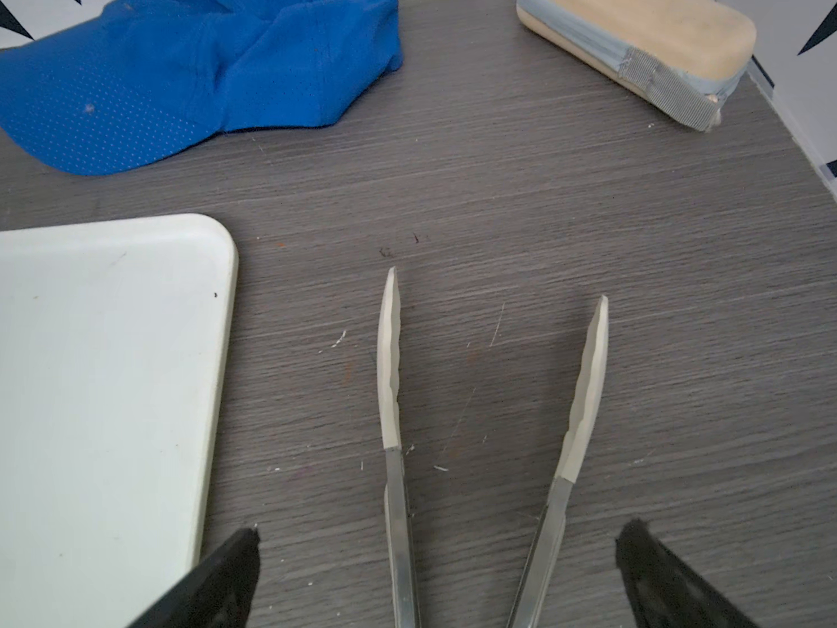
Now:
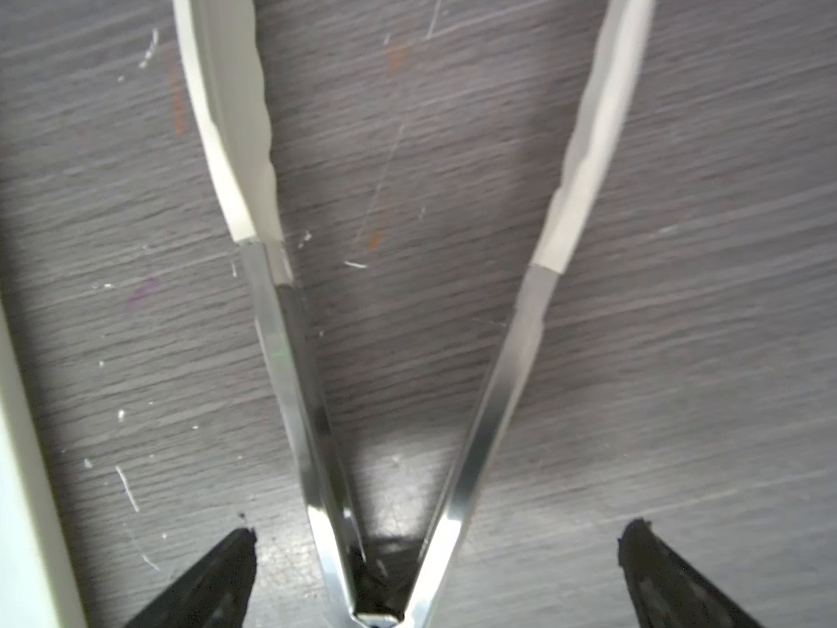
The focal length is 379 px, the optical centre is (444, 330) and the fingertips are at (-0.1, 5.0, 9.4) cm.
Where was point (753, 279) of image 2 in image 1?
[700, 499]
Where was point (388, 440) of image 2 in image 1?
[453, 608]
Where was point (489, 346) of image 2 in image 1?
[528, 533]
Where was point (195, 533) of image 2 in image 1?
out of view
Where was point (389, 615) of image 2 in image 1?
out of view
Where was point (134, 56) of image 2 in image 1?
[330, 341]
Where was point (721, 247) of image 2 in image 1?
[674, 476]
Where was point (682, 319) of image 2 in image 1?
[659, 524]
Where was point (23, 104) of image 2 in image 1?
[261, 360]
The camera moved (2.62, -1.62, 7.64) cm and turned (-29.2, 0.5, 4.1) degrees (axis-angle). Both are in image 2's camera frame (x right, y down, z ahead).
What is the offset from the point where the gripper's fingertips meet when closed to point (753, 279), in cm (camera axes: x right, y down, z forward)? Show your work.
In image 1: (700, 499)
Lens distortion: small
With the camera's turn undone = (700, 499) rotated by (29.2, -0.5, -4.1) degrees = (681, 279)
Shift in x = 681 − 753 = -72 px
Pixels from centre = 681 − 444 = 237 px
Depth = (focal length × move right − pixels from centre × move ahead) ÷ shift = (379 × 2.62 − 237 × 7.64) ÷ (-72) = (992.98 − 1810.68) ÷ (-72) = -817.7 ÷ (-72) = 11.4 cm
Right of the camera ≈ 9.4 cm
Down from the camera ≈ -1.4 cm
Offset = (right, down, depth) − fingertips = (9.4, -1.4, 11.4) − (-0.1, 5.0, 9.4) = (9.5, -6.4, 2.0) cm
Is that point where the fingertips would close? no
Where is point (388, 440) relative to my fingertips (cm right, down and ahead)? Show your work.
In image 1: (453, 608)
Lens distortion: small
With the camera's turn undone = (453, 608) rotated by (29.2, -0.5, -4.1) degrees = (458, 376)
Shift in x = 458 − 388 = 70 px
Pixels from centre = 458 − 444 = 14 px
Depth = (focal length × move right − pixels from centre × move ahead) ÷ shift = (379 × 2.62 − 14 × 7.64) ÷ 70 = (992.98 − 106.96) ÷ 70 = 886.02 ÷ 70 = 12.7 cm
Right of the camera ≈ -1.9 cm
Down from the camera ≈ 3.5 cm
Offset = (right, down, depth) − fingertips = (-1.9, 3.5, 12.7) − (-0.1, 5.0, 9.4) = (-1.8, -1.5, 3.3) cm
Is that point where the fingertips would close? no
